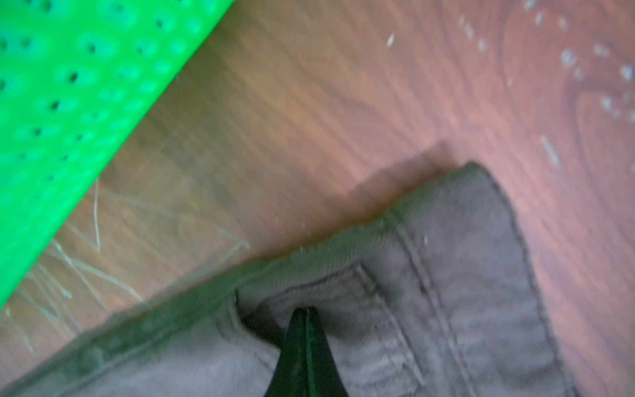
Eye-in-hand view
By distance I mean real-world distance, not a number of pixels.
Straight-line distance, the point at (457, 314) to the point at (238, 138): 105 mm.
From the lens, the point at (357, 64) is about 82 mm away.
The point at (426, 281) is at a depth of 83 mm.
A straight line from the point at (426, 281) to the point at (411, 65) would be 74 mm long.
